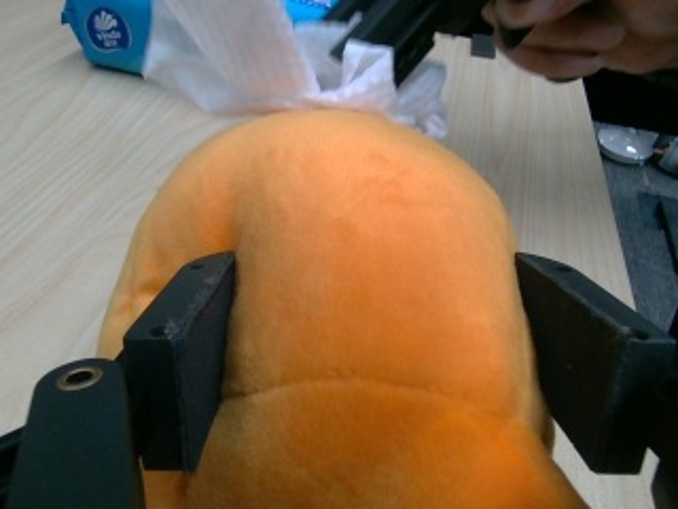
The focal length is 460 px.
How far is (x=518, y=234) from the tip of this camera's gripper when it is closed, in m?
0.16

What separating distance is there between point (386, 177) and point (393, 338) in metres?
0.03

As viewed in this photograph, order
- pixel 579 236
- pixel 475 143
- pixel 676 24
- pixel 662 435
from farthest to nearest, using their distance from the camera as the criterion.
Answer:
pixel 475 143
pixel 579 236
pixel 676 24
pixel 662 435

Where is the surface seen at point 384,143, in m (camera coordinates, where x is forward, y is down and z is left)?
(0.100, -0.024, -0.010)

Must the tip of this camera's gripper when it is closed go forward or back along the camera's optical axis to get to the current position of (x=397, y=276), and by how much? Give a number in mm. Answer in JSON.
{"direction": "back", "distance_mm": 31}

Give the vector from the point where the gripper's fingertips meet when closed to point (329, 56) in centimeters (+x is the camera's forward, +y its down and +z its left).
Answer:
(2.2, -6.6, 1.1)

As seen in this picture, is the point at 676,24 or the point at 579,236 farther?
the point at 579,236

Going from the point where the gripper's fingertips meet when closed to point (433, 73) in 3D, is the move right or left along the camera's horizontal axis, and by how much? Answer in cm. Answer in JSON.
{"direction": "right", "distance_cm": 2.3}

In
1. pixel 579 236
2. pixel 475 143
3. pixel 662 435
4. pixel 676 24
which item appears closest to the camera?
pixel 662 435

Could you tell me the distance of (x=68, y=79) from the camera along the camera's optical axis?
12.74 inches

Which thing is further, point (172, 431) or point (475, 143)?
point (475, 143)

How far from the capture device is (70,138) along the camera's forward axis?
275mm

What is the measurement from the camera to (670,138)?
1445 mm

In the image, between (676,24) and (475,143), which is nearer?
(676,24)

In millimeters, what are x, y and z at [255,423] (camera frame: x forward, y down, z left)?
(77, 28, 14)

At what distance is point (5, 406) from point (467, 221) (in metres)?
0.17

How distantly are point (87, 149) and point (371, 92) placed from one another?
0.21 meters

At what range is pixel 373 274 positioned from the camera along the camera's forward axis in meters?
0.08

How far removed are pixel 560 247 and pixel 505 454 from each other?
0.636ft

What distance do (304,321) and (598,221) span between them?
23.2 centimetres

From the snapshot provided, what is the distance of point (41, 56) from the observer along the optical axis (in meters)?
0.35

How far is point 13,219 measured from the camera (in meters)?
0.23

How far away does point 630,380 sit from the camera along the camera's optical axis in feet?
0.22

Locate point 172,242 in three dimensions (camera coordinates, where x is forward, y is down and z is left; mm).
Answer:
(97, -2, 35)

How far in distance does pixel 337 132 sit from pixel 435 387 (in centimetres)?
5.9

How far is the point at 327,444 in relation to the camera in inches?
2.88

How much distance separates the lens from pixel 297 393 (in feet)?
0.25
